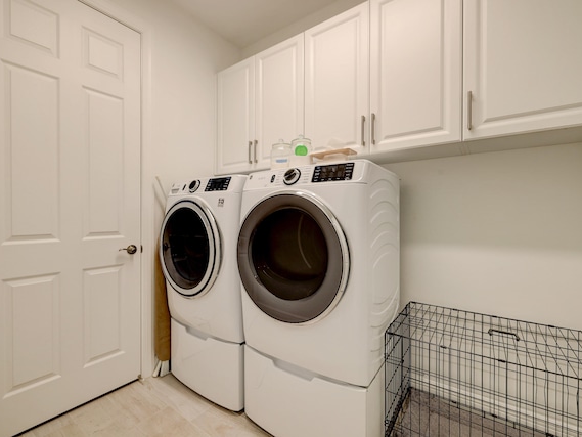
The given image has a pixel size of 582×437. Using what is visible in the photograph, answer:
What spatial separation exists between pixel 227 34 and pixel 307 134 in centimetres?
135

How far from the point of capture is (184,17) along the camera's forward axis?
2051 mm

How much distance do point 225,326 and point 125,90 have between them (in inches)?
62.5

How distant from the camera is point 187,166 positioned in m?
2.07

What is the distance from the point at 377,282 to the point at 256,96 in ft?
4.91

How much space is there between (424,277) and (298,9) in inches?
81.7

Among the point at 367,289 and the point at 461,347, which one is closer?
the point at 367,289

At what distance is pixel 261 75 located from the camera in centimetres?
192

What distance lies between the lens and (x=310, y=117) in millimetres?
1694

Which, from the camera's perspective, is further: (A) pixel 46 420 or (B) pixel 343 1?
(B) pixel 343 1

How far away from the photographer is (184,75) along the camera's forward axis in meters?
2.05

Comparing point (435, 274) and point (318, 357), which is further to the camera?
point (435, 274)

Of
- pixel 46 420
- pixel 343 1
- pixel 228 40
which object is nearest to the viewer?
pixel 46 420

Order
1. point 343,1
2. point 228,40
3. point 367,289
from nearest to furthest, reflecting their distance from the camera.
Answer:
point 367,289
point 343,1
point 228,40

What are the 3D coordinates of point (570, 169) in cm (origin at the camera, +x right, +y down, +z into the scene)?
(131, -23, 133)

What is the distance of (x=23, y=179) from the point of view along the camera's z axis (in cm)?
133

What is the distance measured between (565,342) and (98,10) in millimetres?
3047

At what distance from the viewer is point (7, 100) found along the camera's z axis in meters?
1.28

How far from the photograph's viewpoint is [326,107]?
162 centimetres

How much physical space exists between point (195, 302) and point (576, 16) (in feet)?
6.87

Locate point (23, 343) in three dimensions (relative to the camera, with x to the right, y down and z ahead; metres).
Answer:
(-1.35, 0.63, 1.34)

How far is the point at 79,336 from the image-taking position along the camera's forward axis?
1.53 m

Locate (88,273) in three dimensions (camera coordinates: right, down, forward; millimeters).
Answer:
(-1187, 322, 1571)
